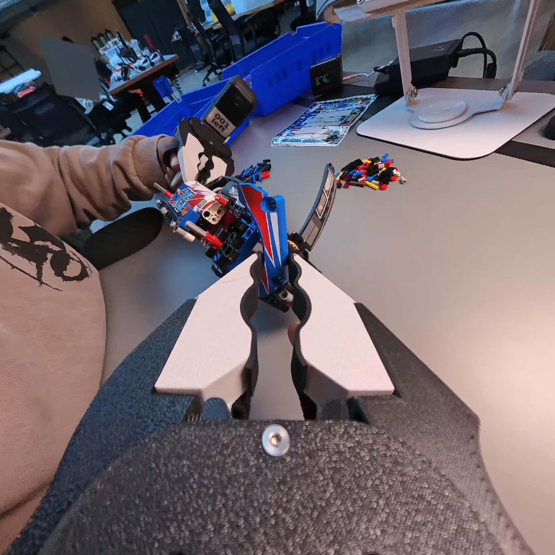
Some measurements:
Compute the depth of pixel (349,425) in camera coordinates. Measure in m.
About 0.052 meters

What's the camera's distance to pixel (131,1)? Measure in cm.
About 477.9 centimeters

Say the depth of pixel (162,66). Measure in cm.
About 222.9 centimeters

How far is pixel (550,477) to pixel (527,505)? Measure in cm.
About 2.1 centimeters

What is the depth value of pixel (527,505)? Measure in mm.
About 129 millimeters

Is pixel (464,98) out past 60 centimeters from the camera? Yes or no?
No

